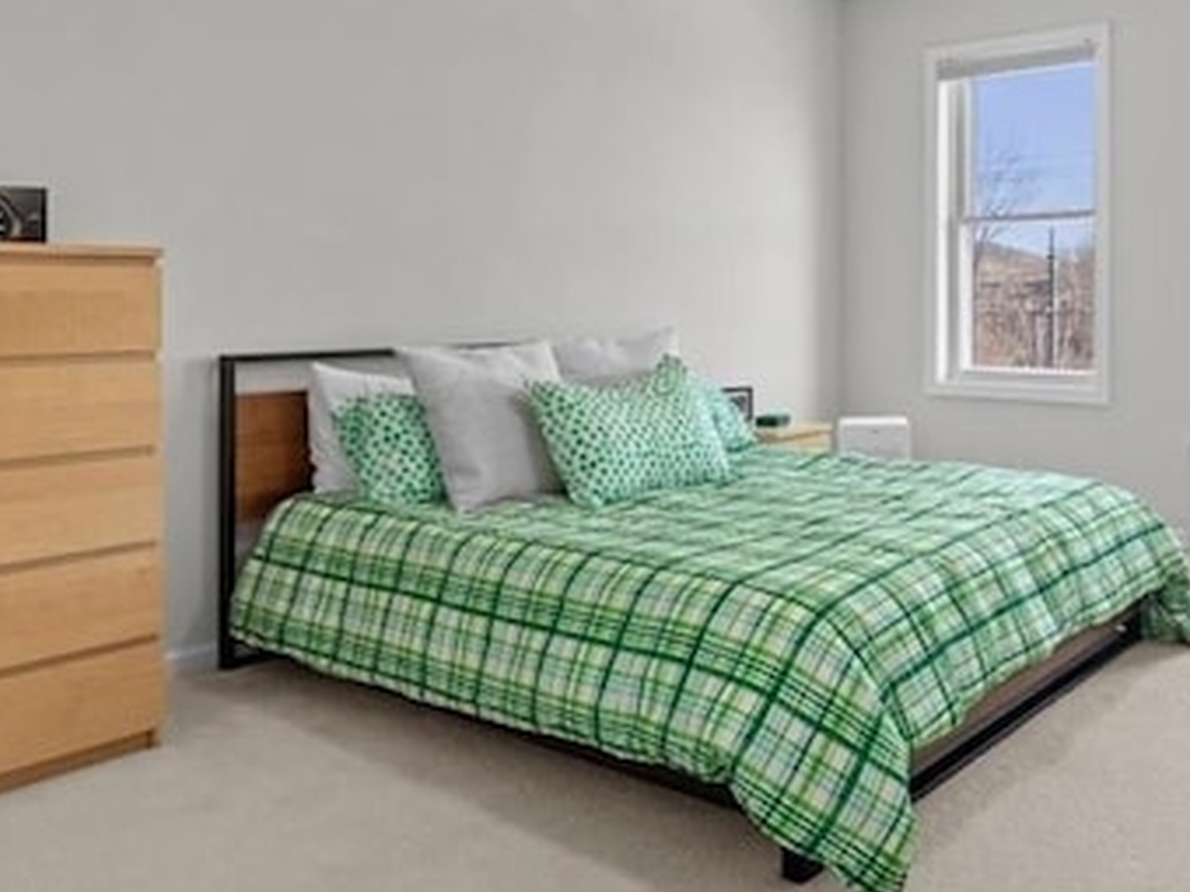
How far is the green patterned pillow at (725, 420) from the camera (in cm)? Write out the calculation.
Opposite edges: (698, 377), (740, 452)
Real size ≈ 31.2 cm
Apparent size = √((740 - 698)² + (452 - 377)²) = 86 px
Focal length ≈ 1210 px
Distance = focal length · real size / apparent size = 1210 · 31.2 / 86 = 439.0 cm
